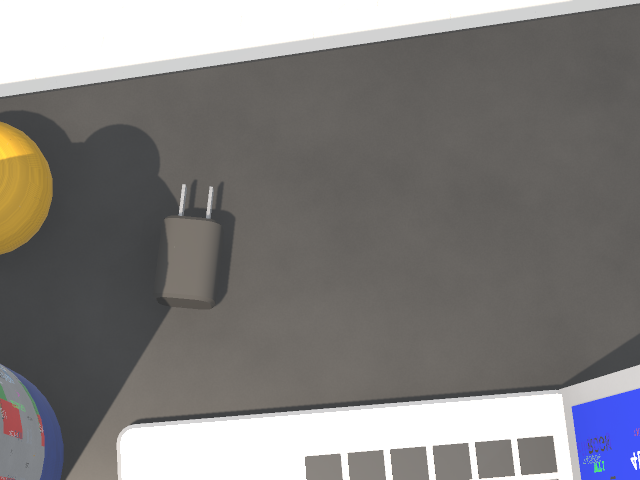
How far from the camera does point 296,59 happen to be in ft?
1.88

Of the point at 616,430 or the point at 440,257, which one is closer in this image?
the point at 616,430

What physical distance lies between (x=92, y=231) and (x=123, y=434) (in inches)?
3.90

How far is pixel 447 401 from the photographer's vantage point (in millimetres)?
522

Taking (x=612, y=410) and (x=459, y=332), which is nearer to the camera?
(x=612, y=410)

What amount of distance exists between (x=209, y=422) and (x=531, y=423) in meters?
0.14

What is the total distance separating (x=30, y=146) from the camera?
517 millimetres

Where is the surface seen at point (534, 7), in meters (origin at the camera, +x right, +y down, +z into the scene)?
(0.236, -0.256, 1.281)

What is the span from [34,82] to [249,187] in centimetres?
75.9

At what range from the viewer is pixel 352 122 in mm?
566

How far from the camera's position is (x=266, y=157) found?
56.1cm

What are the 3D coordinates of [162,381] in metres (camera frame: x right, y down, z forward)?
(-0.072, 0.065, 0.534)

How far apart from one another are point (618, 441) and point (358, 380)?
0.401 ft

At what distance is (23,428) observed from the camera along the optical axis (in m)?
0.45

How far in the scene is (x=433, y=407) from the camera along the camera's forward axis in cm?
52.1

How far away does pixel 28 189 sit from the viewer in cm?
50.8

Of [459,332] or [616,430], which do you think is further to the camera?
[459,332]
